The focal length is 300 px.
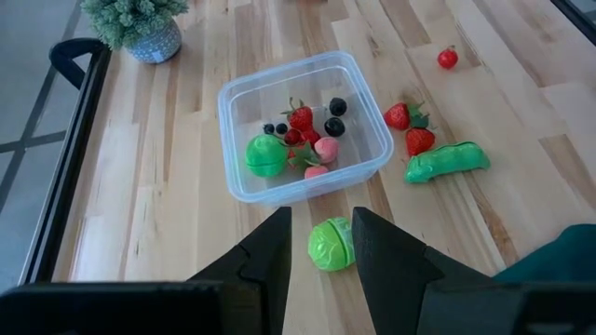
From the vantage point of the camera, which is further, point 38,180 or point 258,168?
point 38,180

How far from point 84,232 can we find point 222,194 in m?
0.186

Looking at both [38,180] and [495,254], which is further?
[38,180]

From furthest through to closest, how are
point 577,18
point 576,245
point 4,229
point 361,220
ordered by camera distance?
1. point 4,229
2. point 577,18
3. point 576,245
4. point 361,220

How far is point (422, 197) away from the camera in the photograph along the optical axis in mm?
334

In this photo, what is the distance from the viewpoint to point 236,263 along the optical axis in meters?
0.065

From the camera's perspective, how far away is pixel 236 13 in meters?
0.574

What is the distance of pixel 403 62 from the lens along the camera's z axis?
445mm

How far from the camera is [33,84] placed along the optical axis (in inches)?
81.13

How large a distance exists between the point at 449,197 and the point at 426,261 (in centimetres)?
29.5

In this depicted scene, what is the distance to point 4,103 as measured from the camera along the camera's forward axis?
2008 millimetres

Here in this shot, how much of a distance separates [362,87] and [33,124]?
7.564ft

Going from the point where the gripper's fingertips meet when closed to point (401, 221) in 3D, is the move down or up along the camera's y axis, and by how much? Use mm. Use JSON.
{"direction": "down", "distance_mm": 36}

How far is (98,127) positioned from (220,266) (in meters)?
0.523

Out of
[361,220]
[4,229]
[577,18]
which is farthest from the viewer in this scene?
[4,229]

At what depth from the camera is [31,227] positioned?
1.461 metres

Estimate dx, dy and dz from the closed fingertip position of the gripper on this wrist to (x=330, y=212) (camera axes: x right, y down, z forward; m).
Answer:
(0.023, 0.029, 0.234)

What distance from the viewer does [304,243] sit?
1.092ft

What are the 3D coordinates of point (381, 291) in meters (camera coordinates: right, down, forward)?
(0.021, 0.032, 0.080)

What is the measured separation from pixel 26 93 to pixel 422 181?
8.747ft

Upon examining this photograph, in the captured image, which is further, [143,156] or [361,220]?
[143,156]

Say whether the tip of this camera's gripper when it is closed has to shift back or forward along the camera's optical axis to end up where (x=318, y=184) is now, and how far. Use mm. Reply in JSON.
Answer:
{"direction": "forward", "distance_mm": 198}

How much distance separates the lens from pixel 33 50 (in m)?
2.280

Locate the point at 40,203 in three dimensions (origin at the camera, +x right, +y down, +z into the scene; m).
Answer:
(-1.332, 0.167, 1.527)

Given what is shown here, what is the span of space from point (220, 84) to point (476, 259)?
42.3 cm

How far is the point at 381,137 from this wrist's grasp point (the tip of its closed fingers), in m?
0.216

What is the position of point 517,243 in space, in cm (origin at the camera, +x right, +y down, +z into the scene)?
(21.5, 7.2, 29.6)
